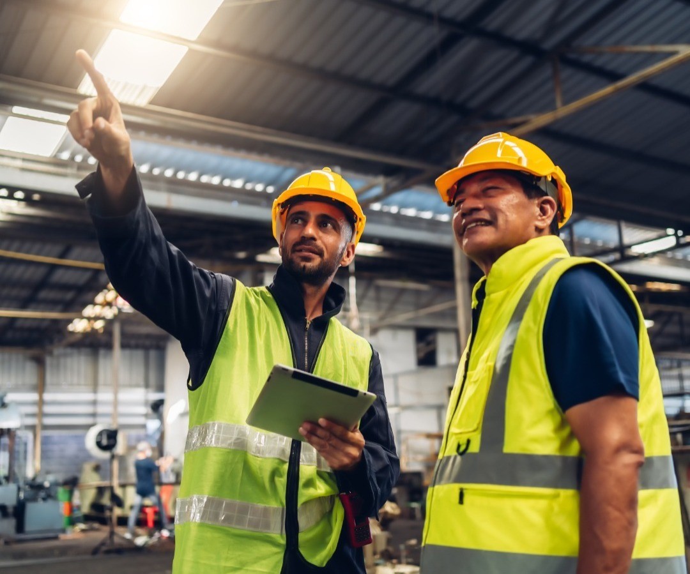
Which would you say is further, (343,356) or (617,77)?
(617,77)

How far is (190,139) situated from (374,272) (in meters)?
7.60

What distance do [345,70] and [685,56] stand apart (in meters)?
3.73

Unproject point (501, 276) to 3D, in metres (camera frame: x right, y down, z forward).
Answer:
(0.45, -0.03, 1.93)

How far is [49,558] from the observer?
1130 centimetres

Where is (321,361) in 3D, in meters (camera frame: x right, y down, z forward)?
(-0.09, 0.28, 2.53)

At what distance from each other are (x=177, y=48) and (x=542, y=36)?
14.2ft

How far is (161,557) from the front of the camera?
10.8 meters

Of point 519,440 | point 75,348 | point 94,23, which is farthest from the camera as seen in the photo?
point 75,348

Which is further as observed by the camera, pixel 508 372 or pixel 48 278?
pixel 48 278

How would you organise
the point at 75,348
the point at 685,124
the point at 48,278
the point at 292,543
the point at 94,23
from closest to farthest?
the point at 292,543
the point at 94,23
the point at 685,124
the point at 48,278
the point at 75,348

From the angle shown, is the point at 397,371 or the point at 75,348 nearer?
the point at 397,371

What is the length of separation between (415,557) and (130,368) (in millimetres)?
21171

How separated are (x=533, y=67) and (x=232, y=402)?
7602mm

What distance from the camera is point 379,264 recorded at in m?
15.5

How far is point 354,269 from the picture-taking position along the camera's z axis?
15547 mm

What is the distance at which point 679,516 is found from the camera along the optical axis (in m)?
1.72

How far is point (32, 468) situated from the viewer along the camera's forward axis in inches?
1003

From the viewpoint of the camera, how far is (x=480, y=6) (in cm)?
757

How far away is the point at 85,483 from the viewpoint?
66.7 feet

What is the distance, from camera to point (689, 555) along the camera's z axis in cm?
585

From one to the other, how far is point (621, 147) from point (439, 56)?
13.6 feet

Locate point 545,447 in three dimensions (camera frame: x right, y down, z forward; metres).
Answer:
(0.48, 0.38, 1.60)
